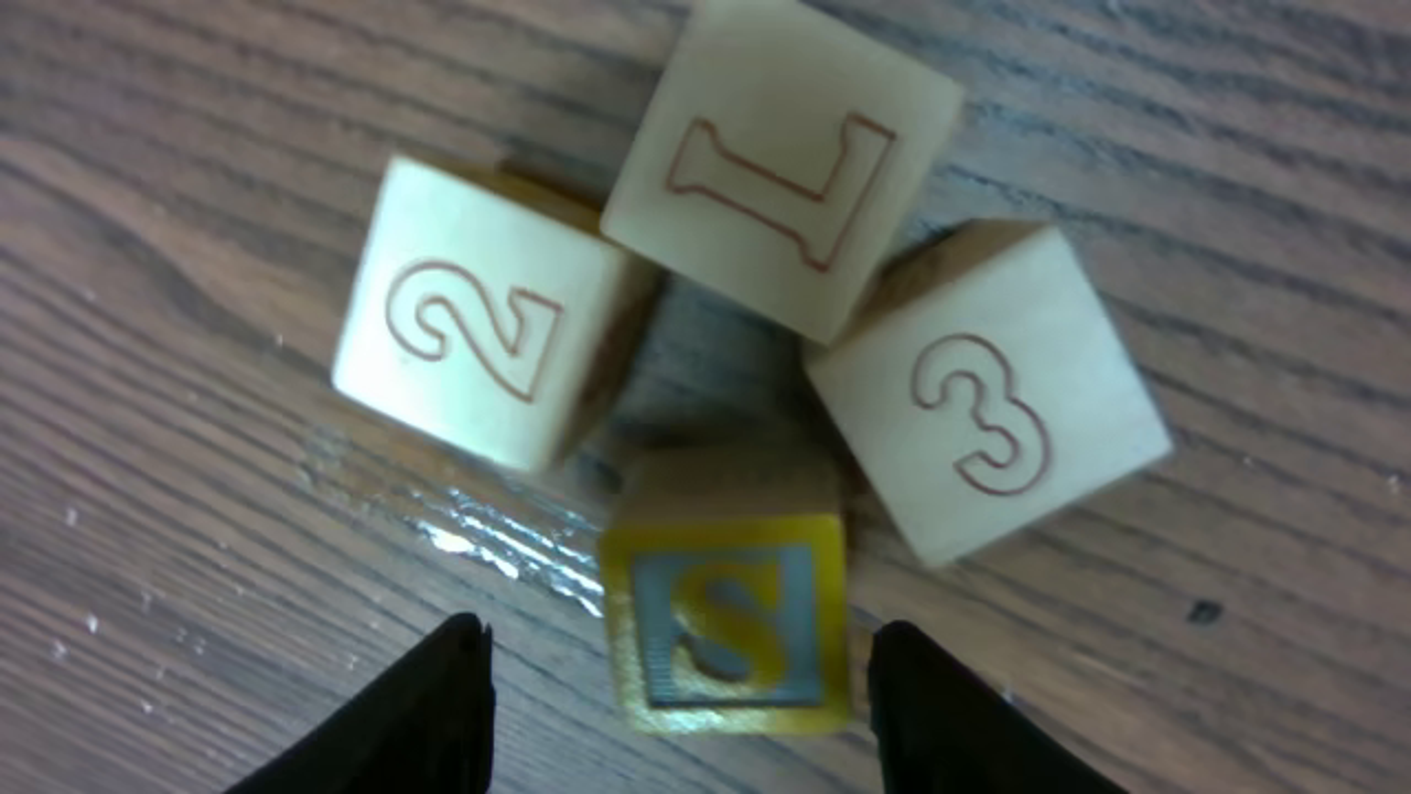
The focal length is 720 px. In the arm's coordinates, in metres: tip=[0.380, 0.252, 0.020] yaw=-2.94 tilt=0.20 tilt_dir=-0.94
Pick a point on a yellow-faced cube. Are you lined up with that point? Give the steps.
Yellow-faced cube: at (722, 541)
Going straight down, the gripper lands at: (697, 656)
Gap right in the image ≈ 0.004 m
Gap up in the image ≈ 0.019 m
Image right, in the arm's axes = (cos(yaw), sin(yaw)) = (cos(-2.94), sin(-2.94)) = (-0.980, -0.200)
Image up, in the arm's axes = (-sin(yaw), cos(yaw)) = (0.200, -0.980)
Move = gap right * image right + gap up * image up = 0.004 * (-0.980, -0.200) + 0.019 * (0.200, -0.980) = (0.000, -0.019) m
Goal = tip + move = (0.380, 0.252) + (0.000, -0.019) = (0.380, 0.233) m
Distance to move = sqrt(0.000^2 + (-0.019)^2) = 0.019 m
Lined up (within 0.02 m)? 0.019 < 0.02, so yes
